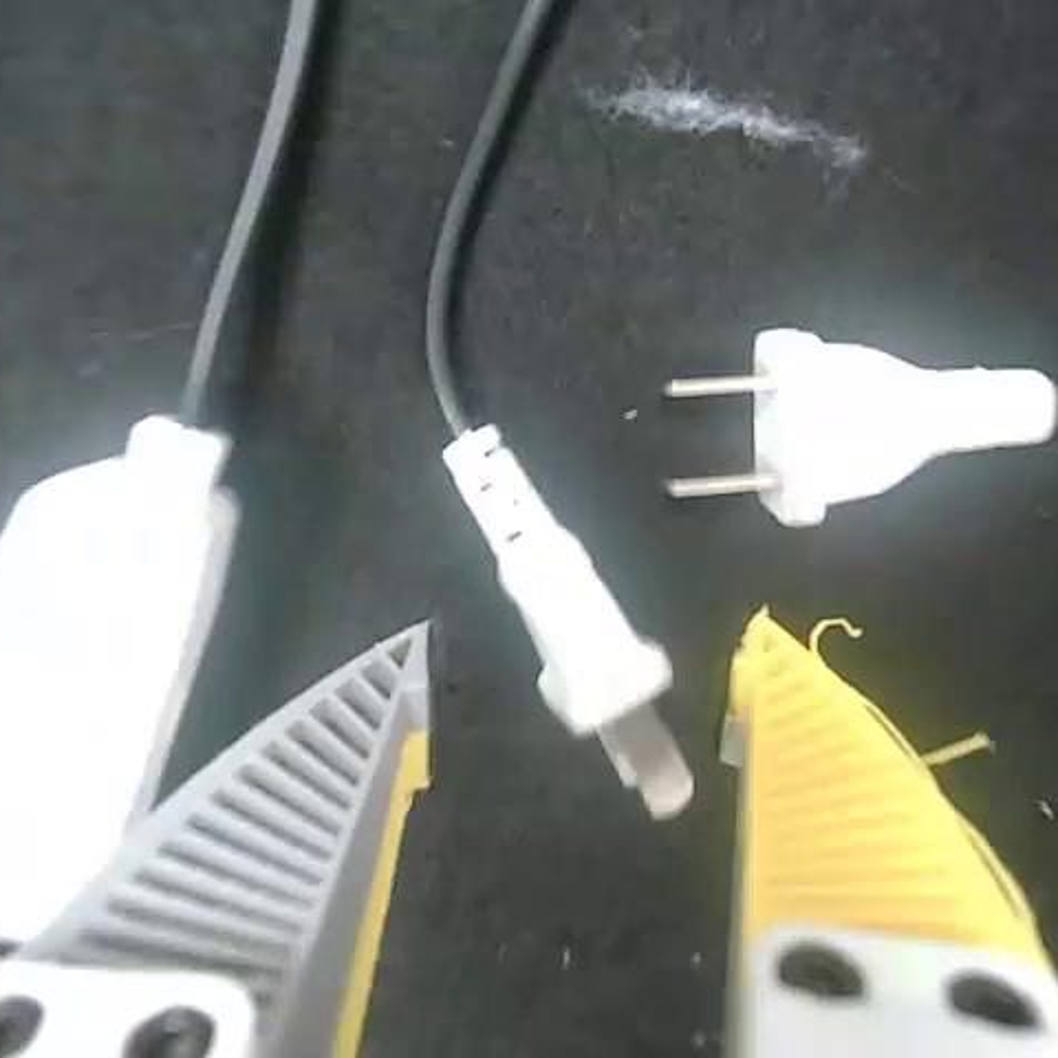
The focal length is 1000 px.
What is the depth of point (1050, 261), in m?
0.12
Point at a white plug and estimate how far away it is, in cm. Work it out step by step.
Location: (847, 417)
Opposite edges: (844, 500), (871, 348)
Size in the image = √((871 - 844)² + (500 - 348)²) = 154 px
Physical size ≈ 1.9 cm
Depth = focal length · physical size / size in the image = 1000 · 1.9 / 154 = 12.3 cm
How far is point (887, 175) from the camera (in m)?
0.12
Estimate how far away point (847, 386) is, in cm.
11.8
